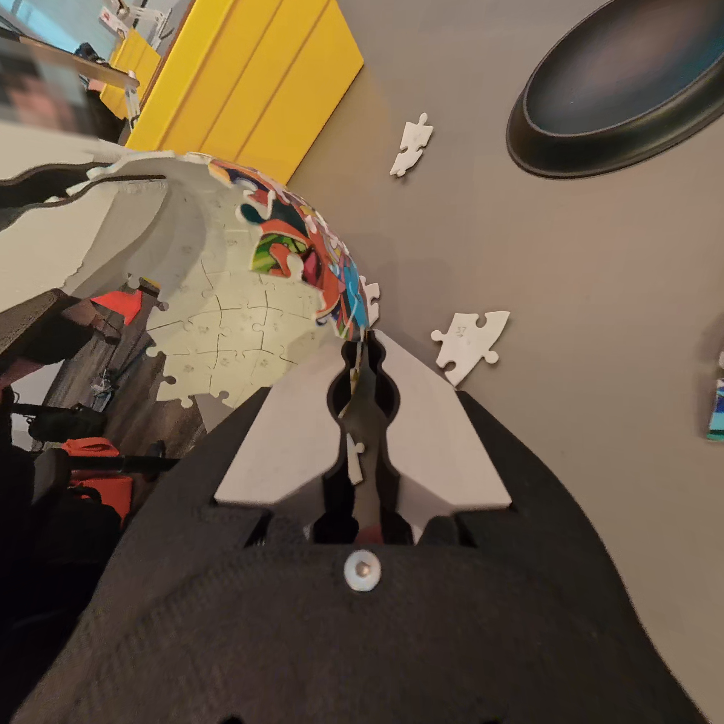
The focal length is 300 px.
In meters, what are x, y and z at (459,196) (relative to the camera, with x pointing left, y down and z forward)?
(-0.056, -0.095, 0.174)

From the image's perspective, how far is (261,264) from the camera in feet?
0.302

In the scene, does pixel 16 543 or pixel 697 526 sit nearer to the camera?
pixel 697 526

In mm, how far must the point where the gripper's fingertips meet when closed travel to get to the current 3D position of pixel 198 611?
122

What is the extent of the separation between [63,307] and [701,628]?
22.2 centimetres

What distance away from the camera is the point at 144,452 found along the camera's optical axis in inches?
80.78

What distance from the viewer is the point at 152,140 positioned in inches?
14.78

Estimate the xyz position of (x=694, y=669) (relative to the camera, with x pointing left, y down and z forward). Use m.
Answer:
(-0.090, 0.083, 0.082)

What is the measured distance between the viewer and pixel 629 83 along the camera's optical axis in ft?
0.399

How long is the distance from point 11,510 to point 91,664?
0.316 meters

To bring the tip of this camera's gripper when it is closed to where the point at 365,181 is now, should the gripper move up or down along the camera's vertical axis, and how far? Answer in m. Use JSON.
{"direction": "up", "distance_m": 0.122}

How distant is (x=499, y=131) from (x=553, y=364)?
138mm

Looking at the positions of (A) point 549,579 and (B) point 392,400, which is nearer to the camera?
(A) point 549,579

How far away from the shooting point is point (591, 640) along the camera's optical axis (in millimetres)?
43

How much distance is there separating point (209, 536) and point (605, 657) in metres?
0.065

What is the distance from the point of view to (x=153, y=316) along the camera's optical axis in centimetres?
16.8

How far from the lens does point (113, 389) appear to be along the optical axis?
9.424 feet

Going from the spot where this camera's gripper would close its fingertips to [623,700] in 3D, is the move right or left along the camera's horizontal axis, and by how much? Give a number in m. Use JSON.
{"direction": "right", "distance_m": 0.032}

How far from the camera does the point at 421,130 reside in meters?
0.204

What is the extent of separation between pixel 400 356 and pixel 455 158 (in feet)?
0.483

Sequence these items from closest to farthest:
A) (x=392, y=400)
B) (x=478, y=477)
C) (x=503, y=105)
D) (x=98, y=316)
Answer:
(x=478, y=477)
(x=392, y=400)
(x=98, y=316)
(x=503, y=105)

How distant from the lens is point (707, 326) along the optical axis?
9.9cm

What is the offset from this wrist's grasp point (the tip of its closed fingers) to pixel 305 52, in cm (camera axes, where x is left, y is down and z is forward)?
(4.7, -23.9, 9.7)

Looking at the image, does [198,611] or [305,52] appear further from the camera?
[305,52]

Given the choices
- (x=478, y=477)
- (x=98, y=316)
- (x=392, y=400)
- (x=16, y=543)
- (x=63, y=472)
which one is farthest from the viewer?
(x=63, y=472)

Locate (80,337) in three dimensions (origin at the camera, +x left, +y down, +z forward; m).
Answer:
(0.119, -0.010, 0.129)

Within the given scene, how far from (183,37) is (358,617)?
536 mm
